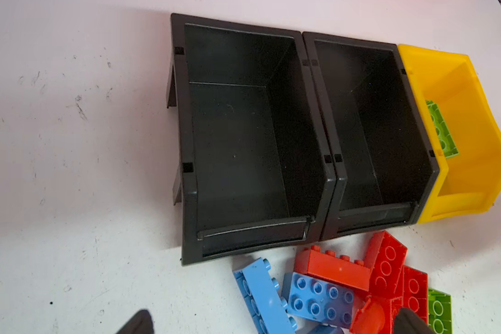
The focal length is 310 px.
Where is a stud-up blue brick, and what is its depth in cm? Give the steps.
Position in the image: (267, 306)
Opposite edges: (250, 313), (283, 298)
Span in the image = √((283 − 250)² + (313 − 298)²) = 36 px
Actual span ≈ 3.0 cm
Depth = focal length × actual span / span in the image = 310 × 3.0 / 36 = 25.8 cm
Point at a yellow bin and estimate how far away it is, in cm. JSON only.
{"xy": [473, 172], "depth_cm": 38.8}
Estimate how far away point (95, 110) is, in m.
0.276
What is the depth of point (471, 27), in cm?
57.5
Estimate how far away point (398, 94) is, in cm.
33.0
